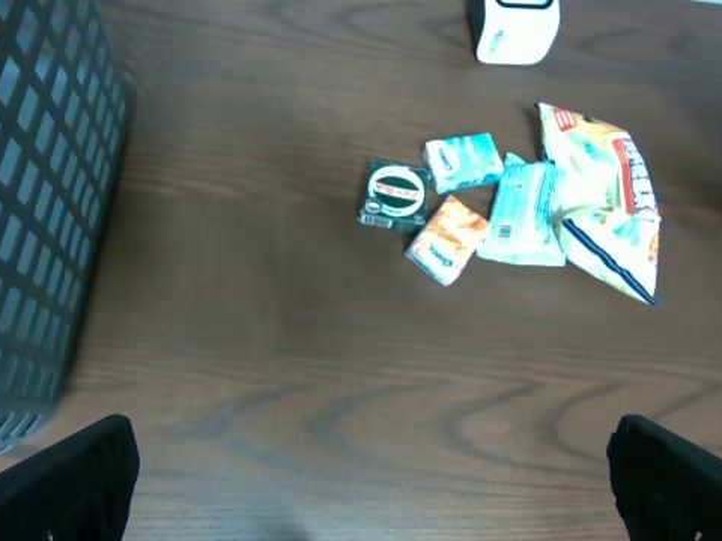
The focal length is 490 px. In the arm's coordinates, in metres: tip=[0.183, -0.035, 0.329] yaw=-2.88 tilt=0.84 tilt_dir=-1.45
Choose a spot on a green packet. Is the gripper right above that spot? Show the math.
Green packet: at (397, 190)
Where the gripper would land: (306, 456)
Error right in the image ≈ 0.076 m
Error up in the image ≈ 0.246 m
Image right, in the arm's axes = (cos(yaw), sin(yaw)) = (cos(-2.88), sin(-2.88)) = (-0.966, -0.259)
Image up, in the arm's axes = (-sin(yaw), cos(yaw)) = (0.259, -0.966)
Move = error right × image right + error up × image up = 0.076 × (-0.966, -0.259) + 0.246 × (0.259, -0.966) = (-0.010, -0.257) m
Goal = tip + move = (0.183, -0.035) + (-0.010, -0.257) = (0.173, -0.292) m
Distance to move = √((-0.010)² + (-0.257)²) = 0.257 m
Lined up (within 0.02 m)? 0.257 ≥ 0.02, so no
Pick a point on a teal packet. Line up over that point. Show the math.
Teal packet: at (464, 160)
Where the gripper would land: (306, 456)
Error right in the image ≈ 0.143 m
Error up in the image ≈ 0.282 m
Image right, in the arm's axes = (cos(yaw), sin(yaw)) = (cos(-2.88), sin(-2.88)) = (-0.966, -0.259)
Image up, in the arm's axes = (-sin(yaw), cos(yaw)) = (0.259, -0.966)
Move = error right × image right + error up × image up = 0.143 × (-0.966, -0.259) + 0.282 × (0.259, -0.966) = (-0.065, -0.309) m
Goal = tip + move = (0.183, -0.035) + (-0.065, -0.309) = (0.118, -0.344) m
Distance to move = √((-0.065)² + (-0.309)²) = 0.316 m
Already lined up (within 0.02 m)? 0.316 ≥ 0.02, so no
